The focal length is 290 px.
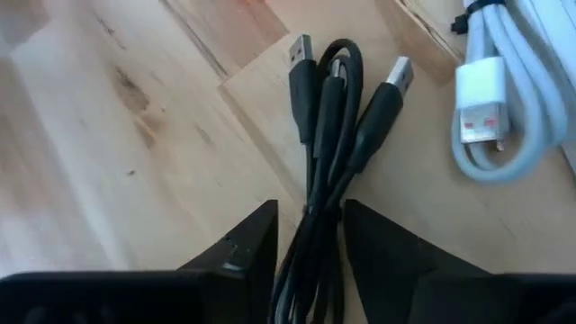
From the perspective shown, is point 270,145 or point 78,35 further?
point 78,35

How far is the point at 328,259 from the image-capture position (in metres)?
0.103

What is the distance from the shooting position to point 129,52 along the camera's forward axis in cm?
15.4

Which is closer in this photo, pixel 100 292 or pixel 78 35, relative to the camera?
pixel 100 292

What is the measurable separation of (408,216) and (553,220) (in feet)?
0.163

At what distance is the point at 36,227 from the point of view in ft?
0.486

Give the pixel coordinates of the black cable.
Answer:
(326, 135)

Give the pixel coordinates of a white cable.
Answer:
[504,100]

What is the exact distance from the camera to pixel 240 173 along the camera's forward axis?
13.1 centimetres

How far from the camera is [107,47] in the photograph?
0.517 feet

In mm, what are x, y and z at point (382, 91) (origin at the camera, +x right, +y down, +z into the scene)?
(33, -26, 104)

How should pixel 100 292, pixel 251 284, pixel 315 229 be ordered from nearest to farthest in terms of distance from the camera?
1. pixel 100 292
2. pixel 251 284
3. pixel 315 229

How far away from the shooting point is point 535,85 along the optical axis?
9.5 cm

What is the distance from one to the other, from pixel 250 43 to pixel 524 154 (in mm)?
119

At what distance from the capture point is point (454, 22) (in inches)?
4.58

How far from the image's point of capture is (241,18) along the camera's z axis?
0.143m

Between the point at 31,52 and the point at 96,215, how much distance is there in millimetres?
110

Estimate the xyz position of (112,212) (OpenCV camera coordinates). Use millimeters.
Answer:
(-87, 24, 141)

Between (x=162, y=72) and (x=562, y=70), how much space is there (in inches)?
6.51
